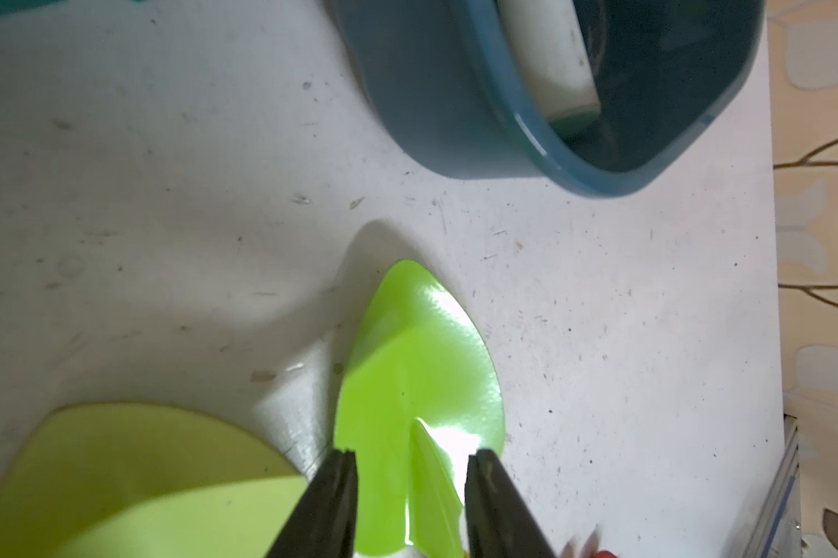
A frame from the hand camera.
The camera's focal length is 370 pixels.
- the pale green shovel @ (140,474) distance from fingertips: 6.5 centimeters
